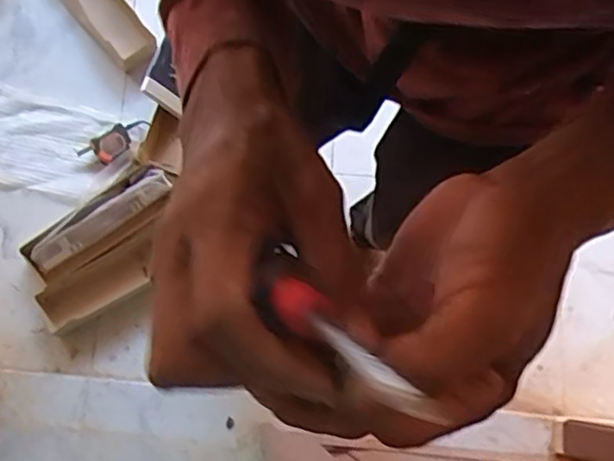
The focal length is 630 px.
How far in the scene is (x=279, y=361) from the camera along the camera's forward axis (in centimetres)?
21.1

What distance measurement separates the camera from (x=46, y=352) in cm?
131.0

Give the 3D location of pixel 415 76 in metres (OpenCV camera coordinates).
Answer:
(0.088, -0.128, 0.548)

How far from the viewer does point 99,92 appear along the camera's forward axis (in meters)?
1.499

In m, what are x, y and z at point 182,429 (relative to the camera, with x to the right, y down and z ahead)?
(-0.251, 0.400, 1.248)

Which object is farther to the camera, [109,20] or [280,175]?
[109,20]

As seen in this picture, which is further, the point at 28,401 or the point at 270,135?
the point at 28,401

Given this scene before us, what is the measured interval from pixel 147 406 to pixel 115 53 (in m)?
0.796

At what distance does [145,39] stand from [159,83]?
7.46 inches

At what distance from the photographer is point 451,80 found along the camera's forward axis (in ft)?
1.757

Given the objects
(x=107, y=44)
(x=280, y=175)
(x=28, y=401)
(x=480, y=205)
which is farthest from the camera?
(x=107, y=44)

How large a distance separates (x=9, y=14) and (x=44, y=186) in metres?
0.435

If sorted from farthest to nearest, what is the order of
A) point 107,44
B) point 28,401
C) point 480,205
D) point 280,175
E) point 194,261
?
1. point 107,44
2. point 28,401
3. point 480,205
4. point 280,175
5. point 194,261

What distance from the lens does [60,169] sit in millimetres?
1397

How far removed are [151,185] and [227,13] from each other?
3.519 ft

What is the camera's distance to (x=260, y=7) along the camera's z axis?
33.1cm

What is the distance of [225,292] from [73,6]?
147.9cm

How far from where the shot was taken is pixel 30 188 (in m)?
1.379

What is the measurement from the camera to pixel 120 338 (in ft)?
4.399

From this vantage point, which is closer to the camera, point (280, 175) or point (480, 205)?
point (280, 175)

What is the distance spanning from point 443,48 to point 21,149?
1179 millimetres

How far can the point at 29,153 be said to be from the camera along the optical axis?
1402 millimetres

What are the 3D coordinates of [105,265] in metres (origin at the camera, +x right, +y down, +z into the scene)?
(-0.429, 0.075, 1.307)
